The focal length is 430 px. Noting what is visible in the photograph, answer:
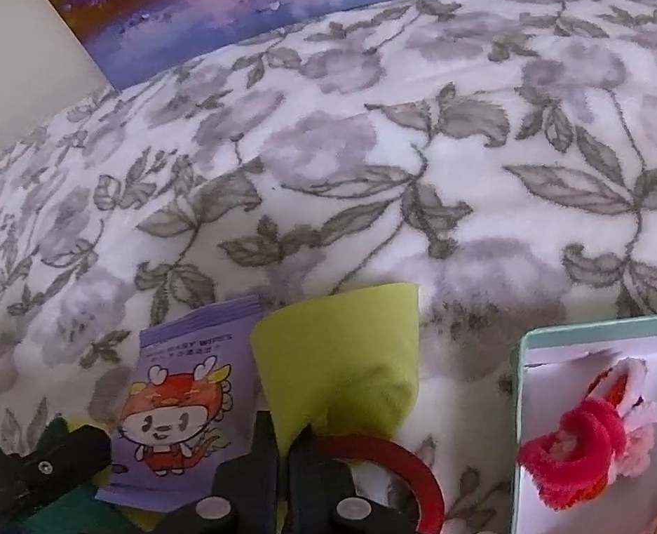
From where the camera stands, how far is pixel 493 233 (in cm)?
17.3

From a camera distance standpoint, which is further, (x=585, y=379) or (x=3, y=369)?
(x=3, y=369)

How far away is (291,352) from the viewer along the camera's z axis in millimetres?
121

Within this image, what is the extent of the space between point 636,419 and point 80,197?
367mm

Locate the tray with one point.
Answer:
(521, 412)

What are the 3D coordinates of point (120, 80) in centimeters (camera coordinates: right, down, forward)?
(-19.9, -19.2, 36.5)

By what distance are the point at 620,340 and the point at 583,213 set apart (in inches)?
2.58

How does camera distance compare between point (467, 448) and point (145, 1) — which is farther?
point (145, 1)

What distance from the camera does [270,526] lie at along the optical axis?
73 millimetres

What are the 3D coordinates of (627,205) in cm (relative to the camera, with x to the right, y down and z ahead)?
(13.4, -3.1, 15.7)

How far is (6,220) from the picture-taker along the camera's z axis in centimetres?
34.5

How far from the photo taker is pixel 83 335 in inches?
8.73

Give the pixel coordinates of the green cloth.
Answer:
(337, 362)

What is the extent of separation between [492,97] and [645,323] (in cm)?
14.4

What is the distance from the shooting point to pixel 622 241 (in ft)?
0.49

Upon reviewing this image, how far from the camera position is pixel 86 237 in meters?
0.27

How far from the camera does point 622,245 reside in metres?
0.15

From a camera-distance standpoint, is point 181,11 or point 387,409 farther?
point 181,11

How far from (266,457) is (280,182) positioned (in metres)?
0.15
